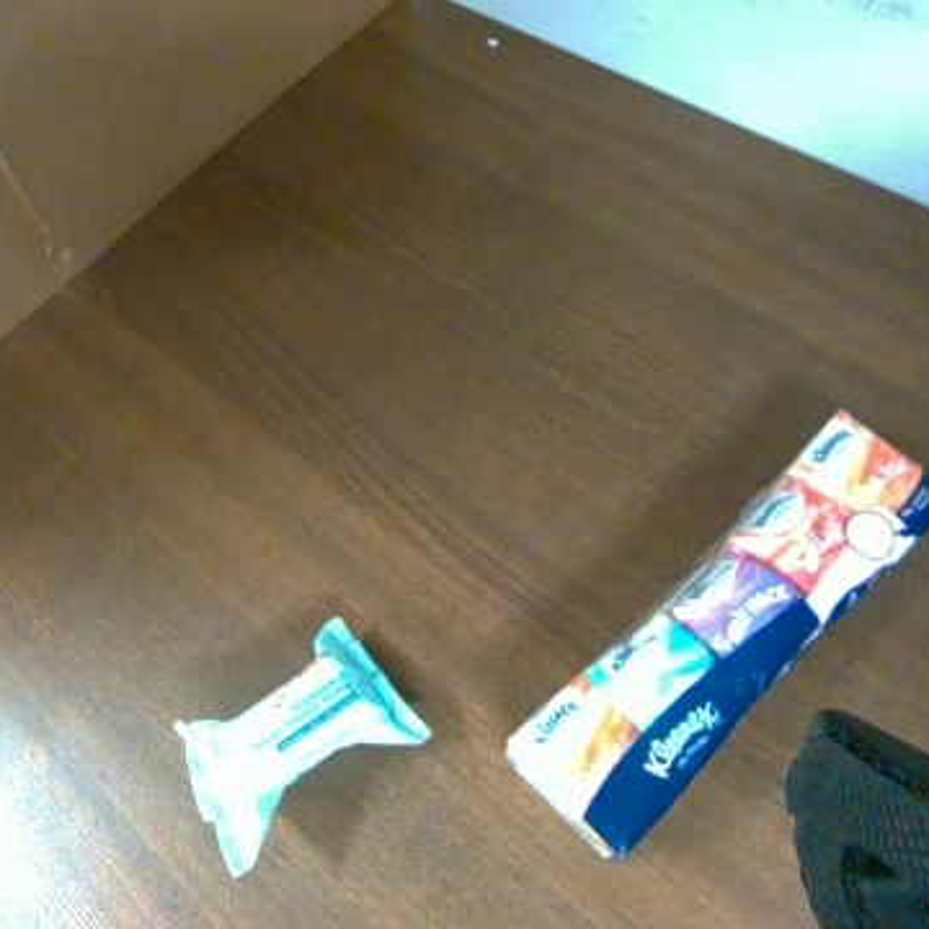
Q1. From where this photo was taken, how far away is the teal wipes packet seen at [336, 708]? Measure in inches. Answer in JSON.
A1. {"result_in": 17.2}

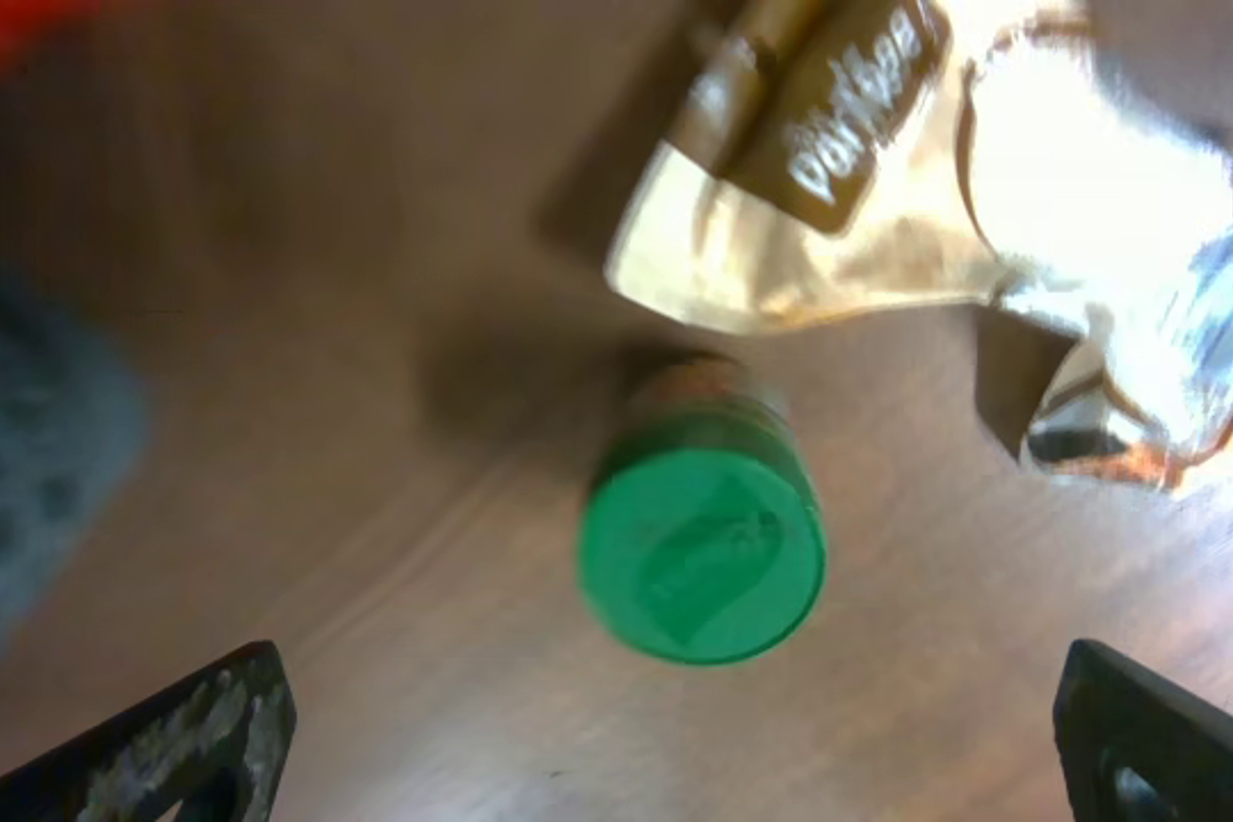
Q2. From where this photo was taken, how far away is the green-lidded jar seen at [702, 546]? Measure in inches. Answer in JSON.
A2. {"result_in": 7.5}

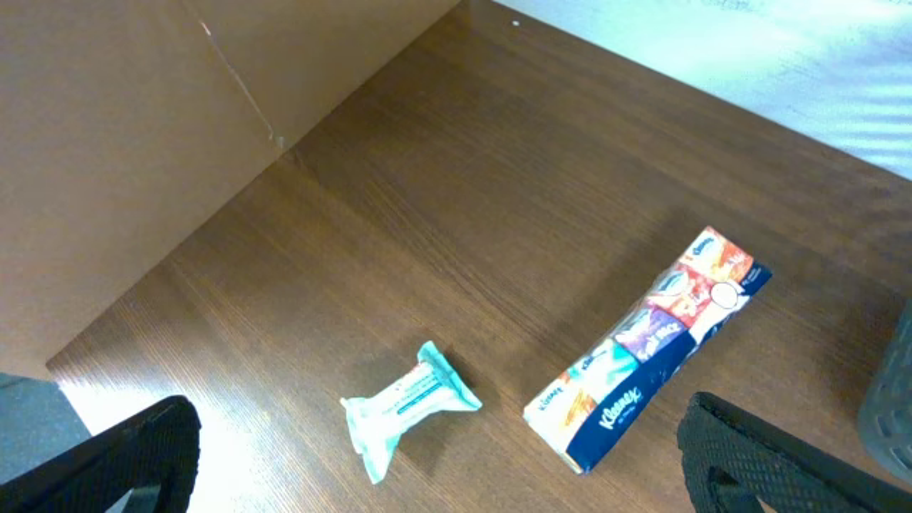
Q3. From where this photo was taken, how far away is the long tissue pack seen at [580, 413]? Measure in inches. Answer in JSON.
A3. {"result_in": 15.8}

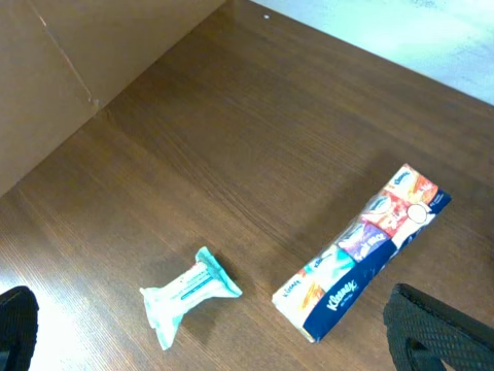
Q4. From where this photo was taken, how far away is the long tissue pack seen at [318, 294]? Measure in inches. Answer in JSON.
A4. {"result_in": 15.9}

